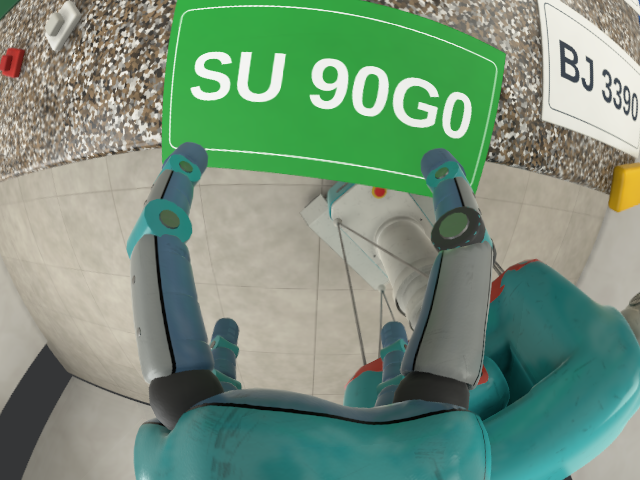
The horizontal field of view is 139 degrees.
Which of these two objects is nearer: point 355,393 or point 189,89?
point 189,89

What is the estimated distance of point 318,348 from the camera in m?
1.43

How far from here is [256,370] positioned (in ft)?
5.07

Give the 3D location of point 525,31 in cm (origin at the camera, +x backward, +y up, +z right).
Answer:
(-14.4, 20.8, 20.5)

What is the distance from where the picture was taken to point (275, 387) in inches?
64.75

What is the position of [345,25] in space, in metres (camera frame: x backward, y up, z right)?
(-0.157, 0.167, 0.020)

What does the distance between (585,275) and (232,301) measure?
2.41 meters

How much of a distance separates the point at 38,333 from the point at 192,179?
3.47 m

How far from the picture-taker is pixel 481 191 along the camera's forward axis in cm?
100.8

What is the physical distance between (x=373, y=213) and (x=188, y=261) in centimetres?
76.9

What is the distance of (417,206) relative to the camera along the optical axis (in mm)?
789

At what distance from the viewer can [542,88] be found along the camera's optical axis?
170mm

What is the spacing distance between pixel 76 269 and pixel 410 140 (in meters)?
1.93

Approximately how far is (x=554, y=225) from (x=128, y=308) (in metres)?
2.60

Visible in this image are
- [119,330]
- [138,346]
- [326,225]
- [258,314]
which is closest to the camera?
[138,346]

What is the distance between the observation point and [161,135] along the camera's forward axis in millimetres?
197

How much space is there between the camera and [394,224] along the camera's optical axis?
2.528 feet

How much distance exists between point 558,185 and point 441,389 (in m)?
1.60

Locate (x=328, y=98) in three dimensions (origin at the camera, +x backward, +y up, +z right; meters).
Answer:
(-0.187, 0.111, 0.007)

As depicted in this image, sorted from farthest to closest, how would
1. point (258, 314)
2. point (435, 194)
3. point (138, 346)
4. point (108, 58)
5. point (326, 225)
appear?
point (258, 314) → point (326, 225) → point (108, 58) → point (435, 194) → point (138, 346)

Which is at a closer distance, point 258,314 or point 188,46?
point 188,46

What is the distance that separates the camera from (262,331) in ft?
4.47

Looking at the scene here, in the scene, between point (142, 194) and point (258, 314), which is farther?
point (258, 314)
